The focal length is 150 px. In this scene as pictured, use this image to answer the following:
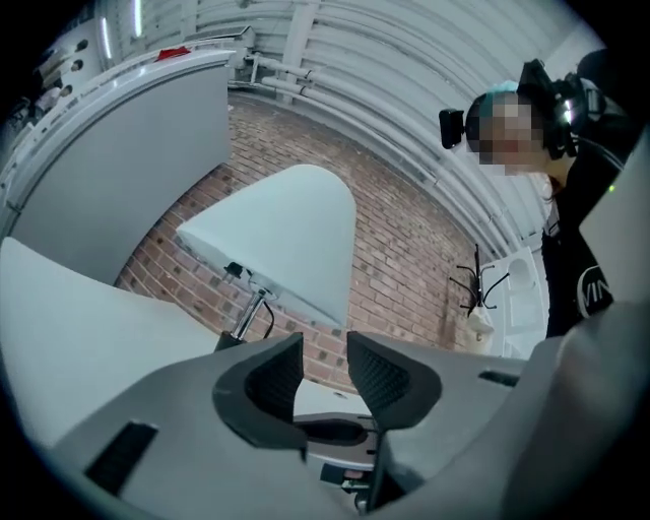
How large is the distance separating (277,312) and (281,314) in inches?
0.73

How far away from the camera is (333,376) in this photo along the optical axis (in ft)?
1.839

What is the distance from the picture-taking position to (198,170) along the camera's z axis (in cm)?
55.4

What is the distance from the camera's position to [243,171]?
772mm

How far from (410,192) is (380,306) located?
1108mm

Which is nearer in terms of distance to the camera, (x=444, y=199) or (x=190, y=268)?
(x=190, y=268)

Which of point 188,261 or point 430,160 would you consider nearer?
point 188,261

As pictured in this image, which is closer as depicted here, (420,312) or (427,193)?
(420,312)

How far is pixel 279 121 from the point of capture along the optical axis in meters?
1.070

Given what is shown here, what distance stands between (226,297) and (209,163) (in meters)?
0.674

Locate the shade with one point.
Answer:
(279,239)

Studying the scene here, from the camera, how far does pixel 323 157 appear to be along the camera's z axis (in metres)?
1.023

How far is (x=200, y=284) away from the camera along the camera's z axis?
0.523m

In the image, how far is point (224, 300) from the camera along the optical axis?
53.8 cm

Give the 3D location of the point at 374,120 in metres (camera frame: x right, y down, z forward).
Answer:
(0.412, -1.194, 1.026)

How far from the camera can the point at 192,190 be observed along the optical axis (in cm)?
63.4

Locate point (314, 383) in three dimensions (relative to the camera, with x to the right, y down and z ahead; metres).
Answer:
(-0.049, 0.505, 0.517)

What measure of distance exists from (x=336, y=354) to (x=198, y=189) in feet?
3.557
